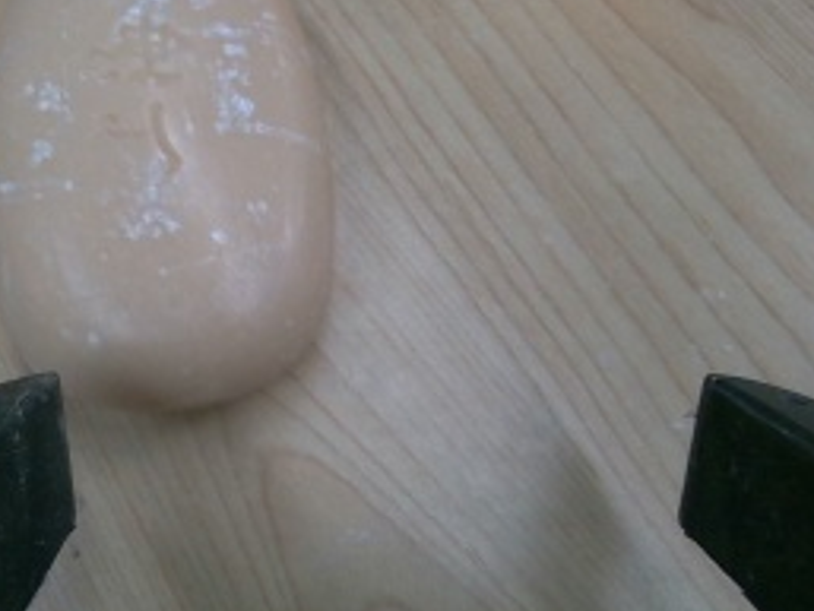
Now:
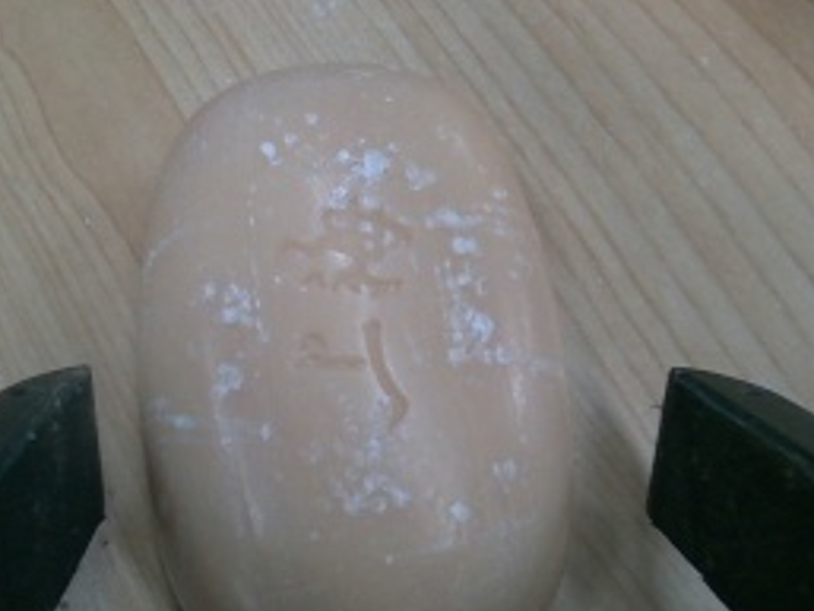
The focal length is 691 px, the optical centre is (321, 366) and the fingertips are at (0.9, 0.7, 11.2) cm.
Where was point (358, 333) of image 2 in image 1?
[144, 111]
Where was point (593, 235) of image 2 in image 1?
[382, 80]
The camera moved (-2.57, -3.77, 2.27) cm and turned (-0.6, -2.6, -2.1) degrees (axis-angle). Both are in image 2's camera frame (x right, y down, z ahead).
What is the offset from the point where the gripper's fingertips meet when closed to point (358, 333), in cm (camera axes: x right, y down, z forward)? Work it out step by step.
Match in image 1: (144, 111)
Lens distortion: small
Corrected for the turn = (144, 111) rotated by (0.6, 2.6, 2.1) degrees = (186, 100)
Parallax in y = 100 - 333 = -233 px
Pixels from centre = 100 - 366 = -266 px
Depth = (focal length * move down - pixels from centre * move ahead) / parallax = (691 * (-3.77) - (-266) * 2.27) / (-233) = (-2605.07 - (-603.82)) / (-233) = -2001.25 / (-233) = 8.6 cm
Right of the camera = (x - centre x) * depth / focal length = (358 - 321) * 8.6 / 691 = 0.5 cm
Down from the camera = (y - centre y) * depth / focal length = (333 - 366) * 8.6 / 691 = -0.4 cm
From the fingertips = (right, down, depth) - fingertips = (0.5, -0.4, 8.6) - (0.9, 0.7, 11.2) = (-0.4, -1.1, -2.6) cm
Between the fingers? no
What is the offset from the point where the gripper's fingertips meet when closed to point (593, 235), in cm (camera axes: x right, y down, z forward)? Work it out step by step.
Match in image 1: (382, 80)
Lens distortion: small
Corrected for the turn = (382, 80) rotated by (0.6, 2.6, 2.1) degrees = (425, 73)
Parallax in x = 425 - 593 = -168 px
Pixels from centre = 425 - 321 = 104 px
Depth = (focal length * move right - pixels from centre * move ahead) / parallax = (691 * (-2.57) - 104 * 2.27) / (-168) = (-1775.87 - 236.08) / (-168) = -2011.95 / (-168) = 12.0 cm
Right of the camera = (x - centre x) * depth / focal length = (593 - 321) * 12.0 / 691 = 4.7 cm
Down from the camera = (y - centre y) * depth / focal length = (235 - 366) * 12.0 / 691 = -2.3 cm
From the fingertips = (right, down, depth) - fingertips = (4.7, -2.3, 12.0) - (0.9, 0.7, 11.2) = (3.8, -3.0, 0.8) cm
Between the fingers? no
